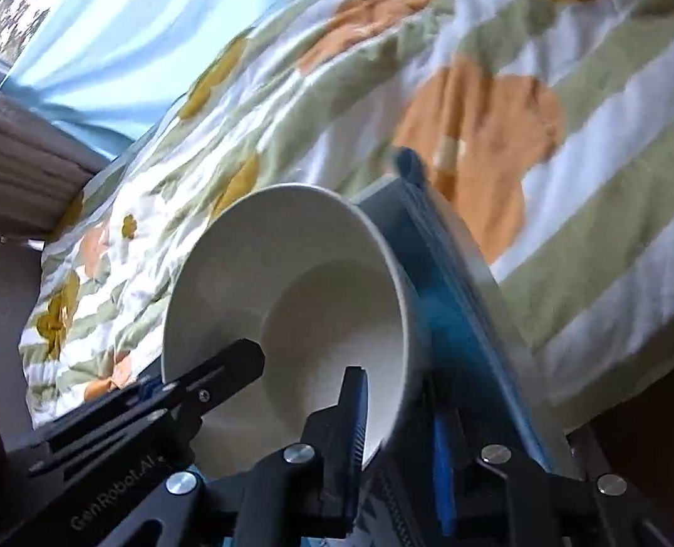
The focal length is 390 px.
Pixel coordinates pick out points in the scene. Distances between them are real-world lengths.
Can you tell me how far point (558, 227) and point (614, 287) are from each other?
0.077 m

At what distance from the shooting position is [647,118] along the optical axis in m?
0.271

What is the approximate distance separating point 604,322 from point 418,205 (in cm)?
26.0

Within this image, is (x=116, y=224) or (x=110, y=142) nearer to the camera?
(x=116, y=224)

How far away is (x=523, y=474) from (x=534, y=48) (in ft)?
1.662

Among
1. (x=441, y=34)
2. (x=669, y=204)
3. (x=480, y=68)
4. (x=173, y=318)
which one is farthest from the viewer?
(x=441, y=34)

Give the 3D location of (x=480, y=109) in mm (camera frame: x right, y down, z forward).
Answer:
(164, -197, 402)

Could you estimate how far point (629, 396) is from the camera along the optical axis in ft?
1.065

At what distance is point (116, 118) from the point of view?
124.2cm

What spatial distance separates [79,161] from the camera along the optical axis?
1.215 m

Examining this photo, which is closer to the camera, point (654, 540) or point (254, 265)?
point (654, 540)

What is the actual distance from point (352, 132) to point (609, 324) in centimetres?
39.5

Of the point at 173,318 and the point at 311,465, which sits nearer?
the point at 311,465

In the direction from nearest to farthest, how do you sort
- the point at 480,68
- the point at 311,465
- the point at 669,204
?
the point at 311,465 → the point at 669,204 → the point at 480,68

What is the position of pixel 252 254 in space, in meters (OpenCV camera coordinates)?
(-0.036, -0.008, 0.160)

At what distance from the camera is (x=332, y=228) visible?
0.469 feet

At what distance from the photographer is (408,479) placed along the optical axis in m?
0.154

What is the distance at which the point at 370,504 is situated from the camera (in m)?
0.163

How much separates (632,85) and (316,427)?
0.449 m

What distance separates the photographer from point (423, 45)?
0.484 meters

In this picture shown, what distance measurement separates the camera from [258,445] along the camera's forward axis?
5.90 inches

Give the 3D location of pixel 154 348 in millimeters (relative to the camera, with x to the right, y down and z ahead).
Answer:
(-383, 150, 723)

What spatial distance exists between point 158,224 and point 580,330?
0.852 m
